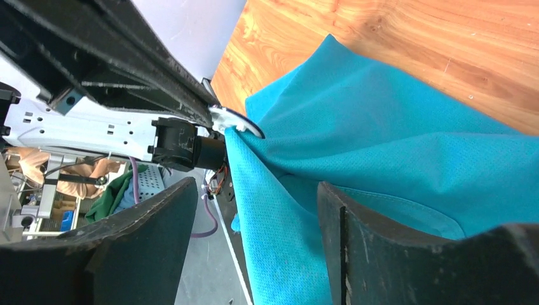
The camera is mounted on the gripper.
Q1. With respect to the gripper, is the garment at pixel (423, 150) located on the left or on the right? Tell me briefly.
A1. The garment at pixel (423, 150)? right.

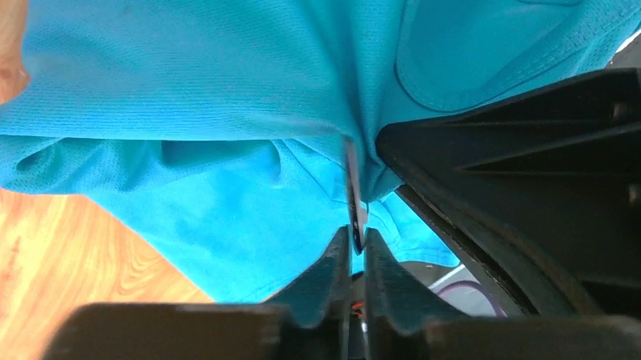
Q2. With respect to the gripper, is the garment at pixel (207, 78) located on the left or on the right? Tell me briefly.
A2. The garment? left.

